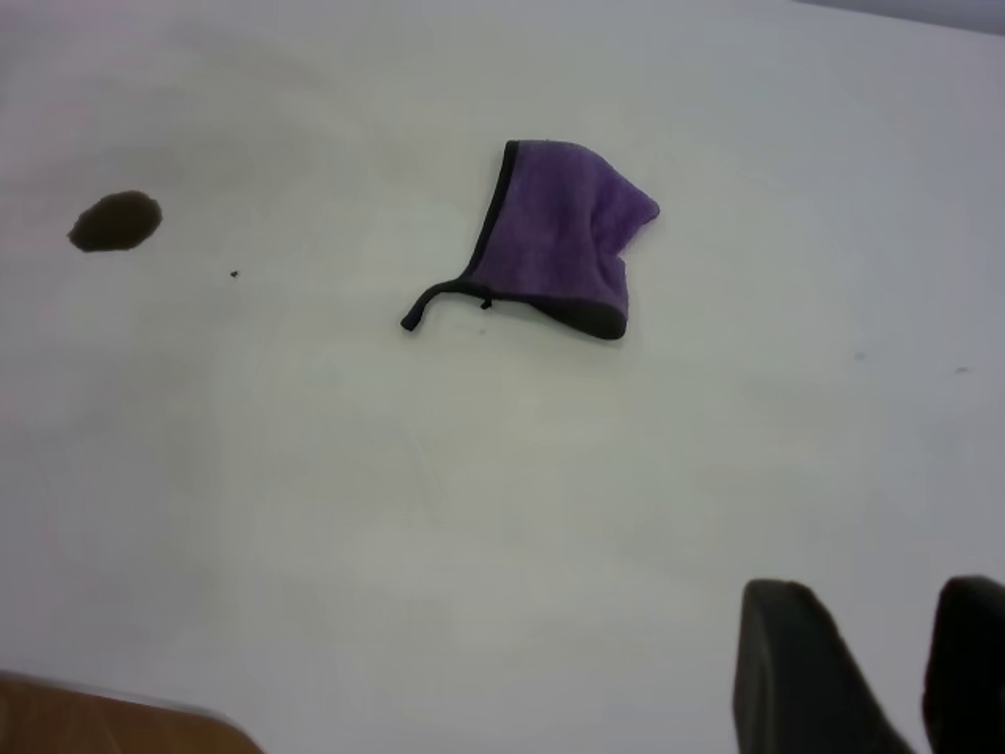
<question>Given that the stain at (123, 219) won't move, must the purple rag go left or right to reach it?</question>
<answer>Left.</answer>
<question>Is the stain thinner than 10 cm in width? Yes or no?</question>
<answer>Yes.</answer>
